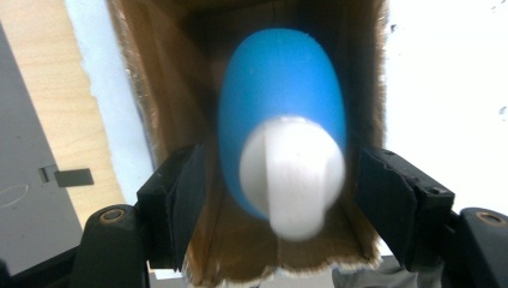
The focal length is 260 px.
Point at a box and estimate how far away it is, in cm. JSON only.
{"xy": [180, 36], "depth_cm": 16.4}
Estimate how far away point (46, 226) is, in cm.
107.9
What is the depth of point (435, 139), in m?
0.27
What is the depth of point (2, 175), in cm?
101.6
